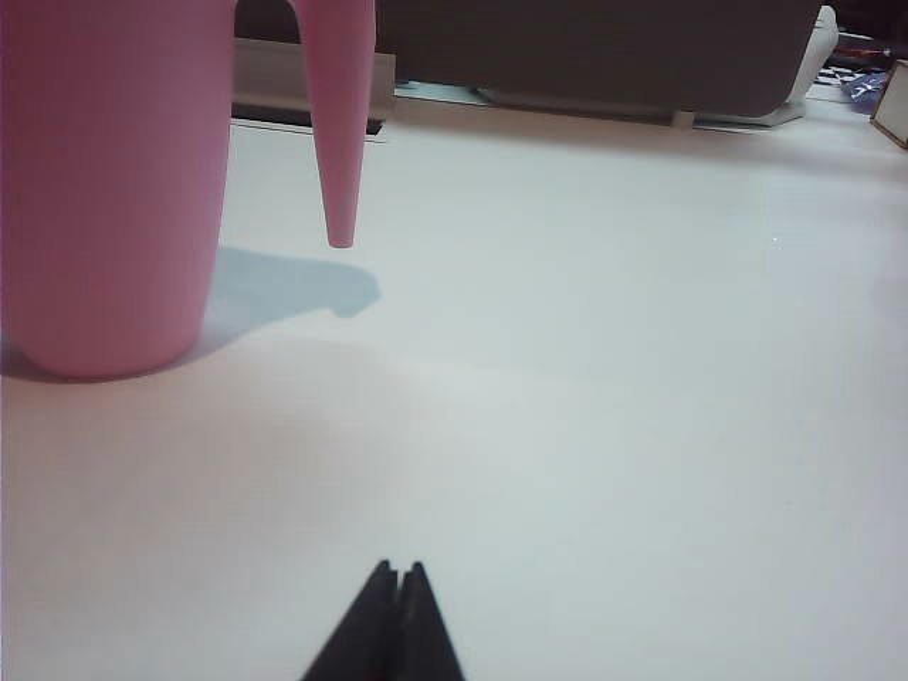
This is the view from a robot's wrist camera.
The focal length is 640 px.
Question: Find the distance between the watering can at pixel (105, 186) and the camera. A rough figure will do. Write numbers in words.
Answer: Two hundred fifty-eight millimetres

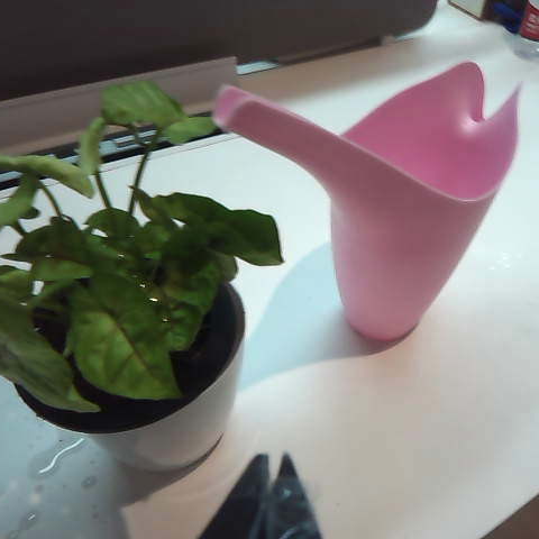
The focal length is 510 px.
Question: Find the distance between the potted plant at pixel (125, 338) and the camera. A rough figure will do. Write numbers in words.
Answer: Two hundred twenty-three millimetres

